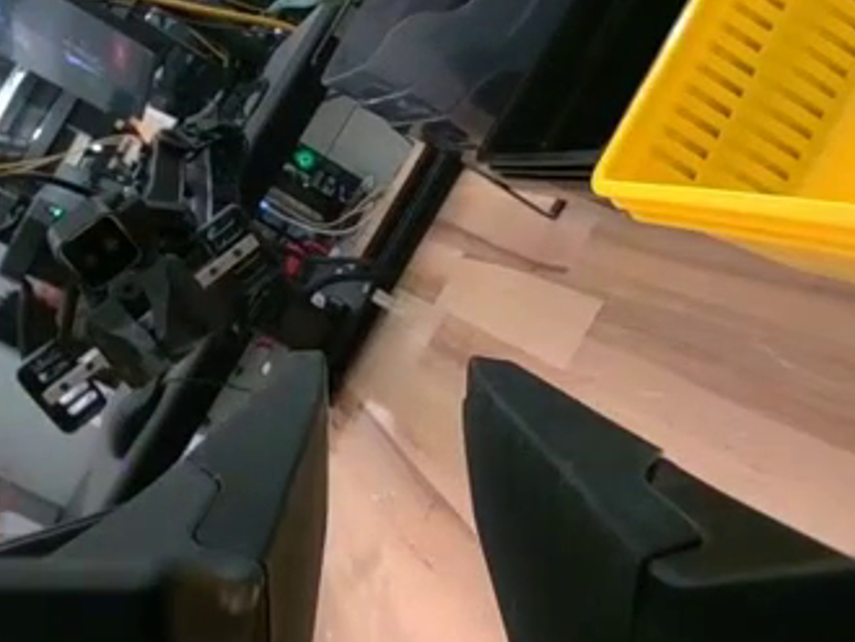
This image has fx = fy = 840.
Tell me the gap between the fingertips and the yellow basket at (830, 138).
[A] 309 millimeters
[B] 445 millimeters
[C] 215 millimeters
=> C
